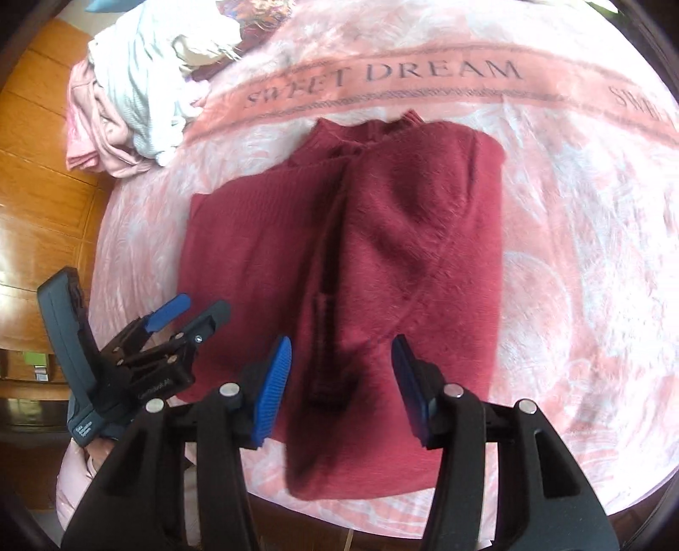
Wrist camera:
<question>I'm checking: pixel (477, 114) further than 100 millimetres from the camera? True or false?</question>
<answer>true</answer>
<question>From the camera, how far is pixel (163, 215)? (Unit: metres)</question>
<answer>roughly 0.379 metres</answer>
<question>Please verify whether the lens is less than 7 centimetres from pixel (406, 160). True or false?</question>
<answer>false</answer>
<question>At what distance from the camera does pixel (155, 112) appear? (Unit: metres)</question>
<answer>roughly 0.320 metres</answer>
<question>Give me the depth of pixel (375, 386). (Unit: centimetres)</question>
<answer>roughly 13.4 centimetres</answer>
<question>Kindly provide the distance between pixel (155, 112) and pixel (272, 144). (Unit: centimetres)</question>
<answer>roughly 30.0 centimetres</answer>
